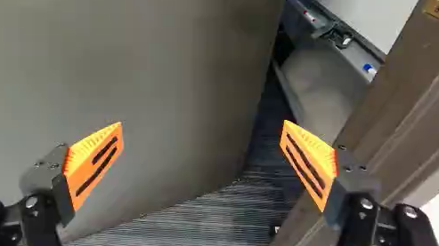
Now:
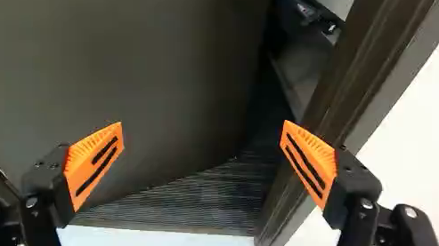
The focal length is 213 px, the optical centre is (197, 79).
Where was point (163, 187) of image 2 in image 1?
[158, 215]
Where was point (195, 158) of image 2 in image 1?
[195, 183]
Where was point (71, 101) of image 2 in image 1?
[51, 132]
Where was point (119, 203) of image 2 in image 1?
[110, 233]
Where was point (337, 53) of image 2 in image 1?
[376, 94]
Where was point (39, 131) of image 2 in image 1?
[15, 165]
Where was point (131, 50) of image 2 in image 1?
[120, 73]
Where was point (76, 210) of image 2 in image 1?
on the gripper
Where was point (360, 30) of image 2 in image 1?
[416, 72]
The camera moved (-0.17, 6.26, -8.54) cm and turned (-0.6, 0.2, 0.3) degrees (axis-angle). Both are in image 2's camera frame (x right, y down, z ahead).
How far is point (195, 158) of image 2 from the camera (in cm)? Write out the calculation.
Match in image 1: (195, 183)
Lens distortion: small
Corrected for the turn = (195, 183) rotated by (0.6, -0.2, -0.3) degrees = (195, 180)
Parallax in y = 180 - 158 = 22 px
Pixels from centre = 180 - 79 = 101 px
Depth = (focal length * move down - pixels from centre * move ahead) / parallax = (213 * 6.26 - 101 * (-8.54)) / 22 = (1333.38 - (-862.54)) / 22 = 2195.92 / 22 = 99.8 cm
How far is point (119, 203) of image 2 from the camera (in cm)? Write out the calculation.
Match in image 1: (110, 233)
Lens distortion: small
Corrected for the turn = (110, 233) rotated by (0.6, -0.2, -0.3) degrees = (111, 230)
Parallax in y = 230 - 203 = 27 px
Pixels from centre = 230 - 79 = 151 px
Depth = (focal length * move down - pixels from centre * move ahead) / parallax = (213 * 6.26 - 151 * (-8.54)) / 27 = (1333.38 - (-1289.54)) / 27 = 2622.92 / 27 = 97.1 cm
